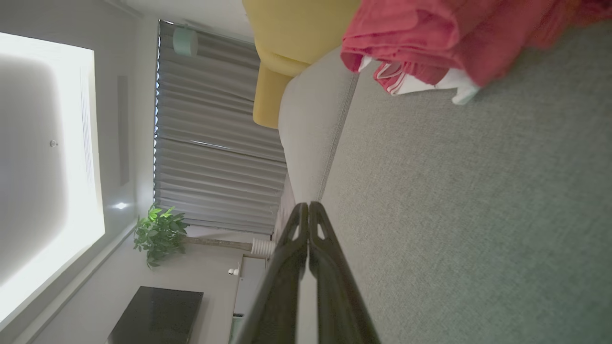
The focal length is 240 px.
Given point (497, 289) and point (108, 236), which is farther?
point (108, 236)

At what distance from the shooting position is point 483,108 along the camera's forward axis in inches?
5.54

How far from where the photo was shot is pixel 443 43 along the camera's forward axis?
0.091 metres

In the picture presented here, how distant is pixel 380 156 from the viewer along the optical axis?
24.0 cm

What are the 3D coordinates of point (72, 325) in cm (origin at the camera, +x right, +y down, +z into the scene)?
(-218.9, 125.7, 208.3)

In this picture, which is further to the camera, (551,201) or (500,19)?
(551,201)

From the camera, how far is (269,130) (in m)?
3.617

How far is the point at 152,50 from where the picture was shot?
2.990 metres

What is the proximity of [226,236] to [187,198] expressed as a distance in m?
0.883

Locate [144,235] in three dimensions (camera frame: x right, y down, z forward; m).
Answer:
(-2.125, 0.579, 3.057)

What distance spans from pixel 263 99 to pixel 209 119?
1.245 metres

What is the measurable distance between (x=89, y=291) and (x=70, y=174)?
4.299 feet

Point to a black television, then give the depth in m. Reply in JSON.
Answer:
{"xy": [158, 315], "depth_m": 2.335}

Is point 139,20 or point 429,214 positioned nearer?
point 429,214

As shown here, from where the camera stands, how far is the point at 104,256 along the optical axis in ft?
9.444

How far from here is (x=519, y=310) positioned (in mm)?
107

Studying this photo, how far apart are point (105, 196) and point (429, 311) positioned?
12.913ft

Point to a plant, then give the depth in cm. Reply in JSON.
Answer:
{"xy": [160, 231], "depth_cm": 309.8}

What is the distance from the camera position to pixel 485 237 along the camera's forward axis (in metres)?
0.128
